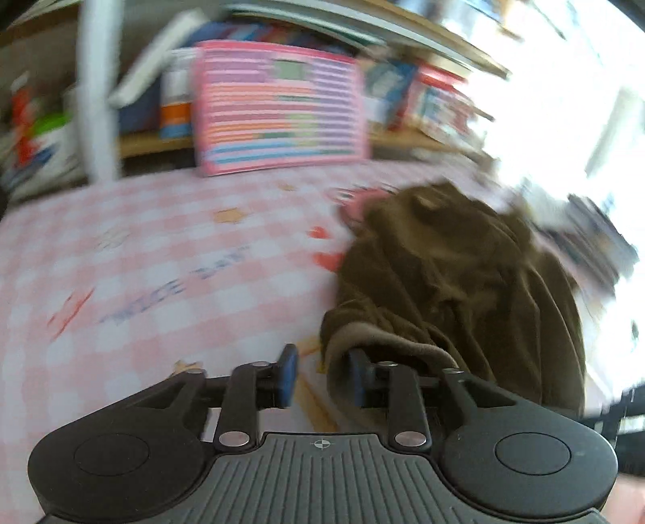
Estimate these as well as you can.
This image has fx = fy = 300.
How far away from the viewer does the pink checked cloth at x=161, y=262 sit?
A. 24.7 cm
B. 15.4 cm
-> A
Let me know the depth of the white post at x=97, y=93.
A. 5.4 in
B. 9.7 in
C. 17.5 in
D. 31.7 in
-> B
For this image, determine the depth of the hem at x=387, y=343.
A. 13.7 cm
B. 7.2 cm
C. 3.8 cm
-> A
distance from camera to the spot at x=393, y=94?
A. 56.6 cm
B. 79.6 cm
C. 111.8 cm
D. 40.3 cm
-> A
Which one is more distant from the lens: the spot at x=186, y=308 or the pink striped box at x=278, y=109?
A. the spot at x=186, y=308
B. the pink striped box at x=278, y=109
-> B
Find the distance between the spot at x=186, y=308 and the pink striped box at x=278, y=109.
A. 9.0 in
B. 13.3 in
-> B
